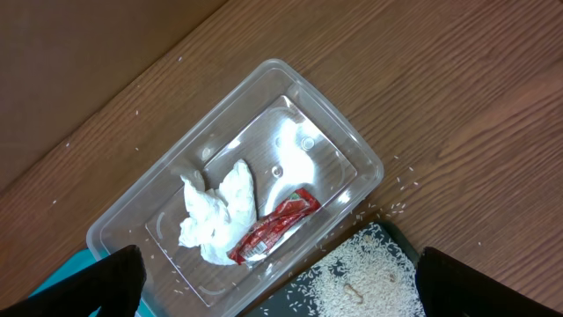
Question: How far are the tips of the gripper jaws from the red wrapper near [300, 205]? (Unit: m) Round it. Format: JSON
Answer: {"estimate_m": 0.30}

